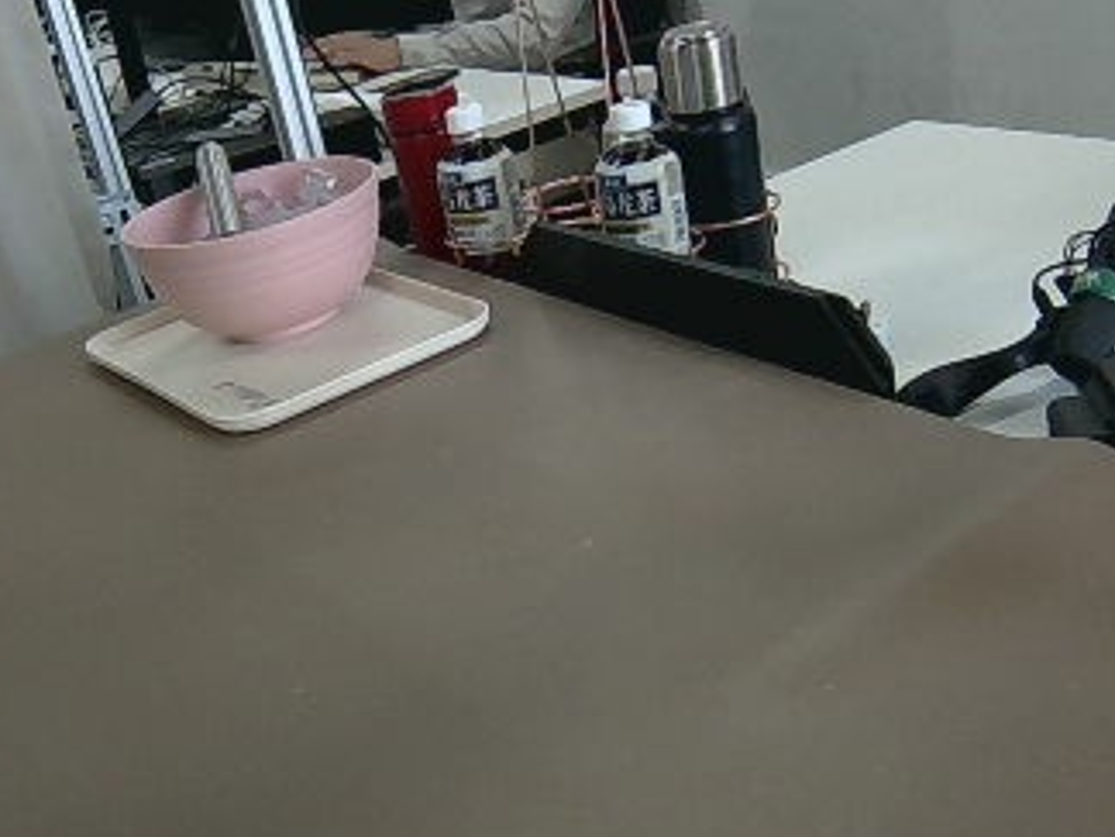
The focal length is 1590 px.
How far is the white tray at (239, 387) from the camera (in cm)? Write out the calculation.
Actual span ~ 26.8 cm
Edge pixels: (138, 381), (487, 318)
Span in pixels = sqrt((487 - 138)**2 + (381 - 318)**2) = 355 px
Distance from the camera = focal length * actual span / span in pixels = 1590 * 26.8 / 355 = 120.0 cm
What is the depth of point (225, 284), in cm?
113.3
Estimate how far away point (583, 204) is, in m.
1.287
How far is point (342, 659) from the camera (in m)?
0.758
